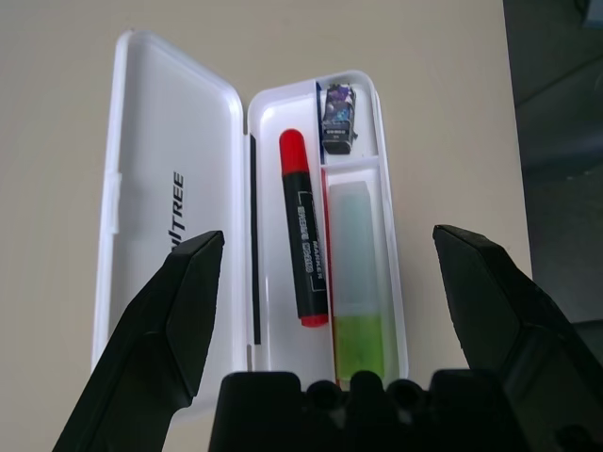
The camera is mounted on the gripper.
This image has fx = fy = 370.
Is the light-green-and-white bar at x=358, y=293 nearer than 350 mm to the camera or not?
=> yep
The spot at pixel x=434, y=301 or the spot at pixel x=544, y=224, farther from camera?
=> spot at pixel x=544, y=224
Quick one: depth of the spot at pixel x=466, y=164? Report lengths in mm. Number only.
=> 217
